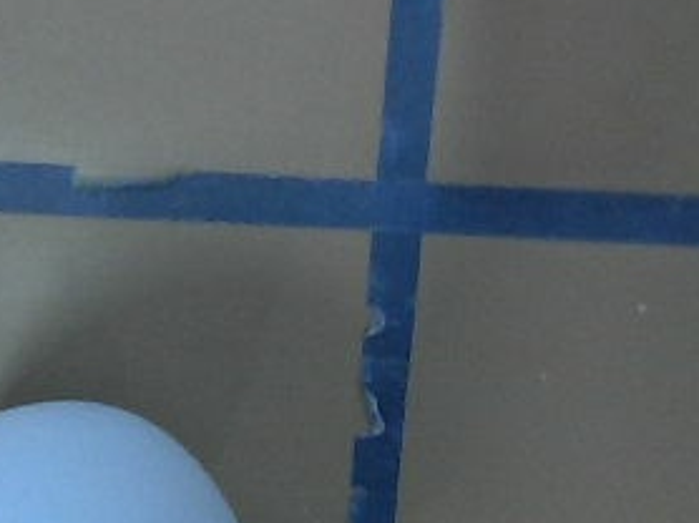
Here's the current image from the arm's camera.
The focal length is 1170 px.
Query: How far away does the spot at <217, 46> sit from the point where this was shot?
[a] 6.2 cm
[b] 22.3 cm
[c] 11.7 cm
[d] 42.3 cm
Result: b
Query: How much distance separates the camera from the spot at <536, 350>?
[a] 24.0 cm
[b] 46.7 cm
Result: a
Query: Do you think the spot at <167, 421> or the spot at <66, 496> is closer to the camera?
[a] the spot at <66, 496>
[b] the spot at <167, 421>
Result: a
